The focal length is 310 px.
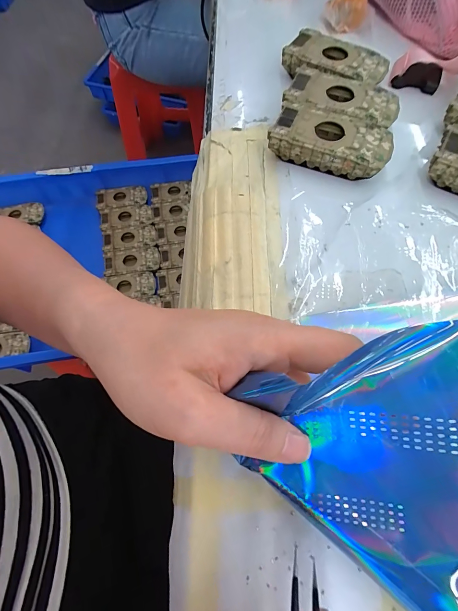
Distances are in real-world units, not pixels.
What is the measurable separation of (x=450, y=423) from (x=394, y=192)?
20.0cm

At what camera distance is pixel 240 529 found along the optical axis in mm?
164

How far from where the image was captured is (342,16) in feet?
1.118

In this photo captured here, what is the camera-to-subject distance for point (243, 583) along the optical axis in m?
0.155

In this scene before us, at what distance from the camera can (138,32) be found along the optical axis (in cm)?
68.4

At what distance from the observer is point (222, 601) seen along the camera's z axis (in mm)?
152

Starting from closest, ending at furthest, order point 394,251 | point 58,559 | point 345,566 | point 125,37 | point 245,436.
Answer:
point 245,436 < point 345,566 < point 394,251 < point 58,559 < point 125,37

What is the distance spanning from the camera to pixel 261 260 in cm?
22.7

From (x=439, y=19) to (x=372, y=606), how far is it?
19.51 inches

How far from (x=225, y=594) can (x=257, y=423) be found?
0.100 m

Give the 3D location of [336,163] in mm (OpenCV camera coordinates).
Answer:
(87, -115, 250)

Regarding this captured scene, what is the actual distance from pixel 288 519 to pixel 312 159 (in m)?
0.256

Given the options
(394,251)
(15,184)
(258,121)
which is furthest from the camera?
(15,184)

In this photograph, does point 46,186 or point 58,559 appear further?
point 46,186

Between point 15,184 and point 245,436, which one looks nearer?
point 245,436

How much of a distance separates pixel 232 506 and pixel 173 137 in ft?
4.911

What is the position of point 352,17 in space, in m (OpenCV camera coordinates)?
(0.136, -0.319, 0.342)

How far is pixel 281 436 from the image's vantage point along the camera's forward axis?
134 millimetres

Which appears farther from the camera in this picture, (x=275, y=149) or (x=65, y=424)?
(x=65, y=424)

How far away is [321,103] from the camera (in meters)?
0.268

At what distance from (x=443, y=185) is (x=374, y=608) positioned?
0.945 ft

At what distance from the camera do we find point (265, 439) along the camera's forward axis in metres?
0.127

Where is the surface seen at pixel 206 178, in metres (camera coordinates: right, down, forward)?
(-0.019, -0.110, 0.268)
